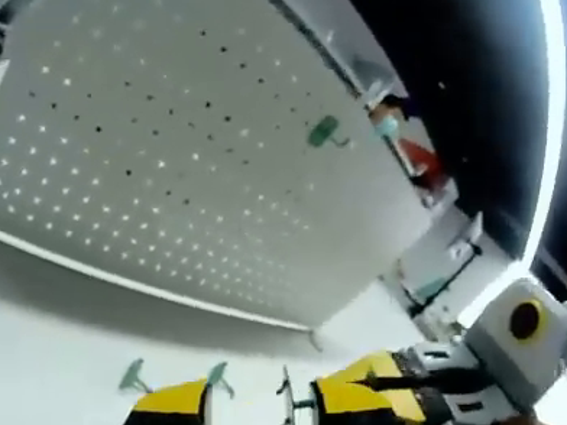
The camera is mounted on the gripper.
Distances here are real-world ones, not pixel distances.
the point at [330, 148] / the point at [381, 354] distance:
0.280m
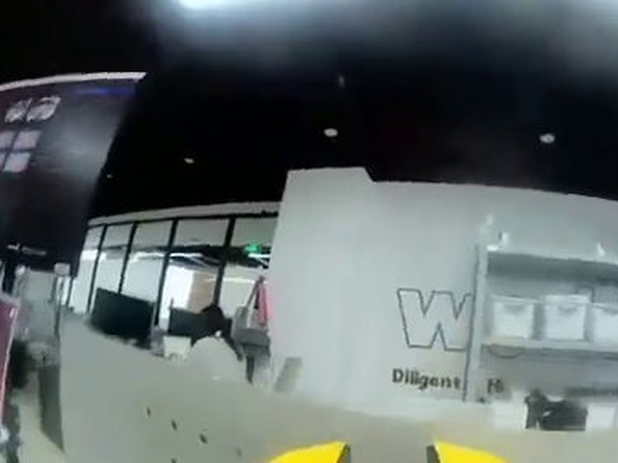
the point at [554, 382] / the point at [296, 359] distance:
1.859m
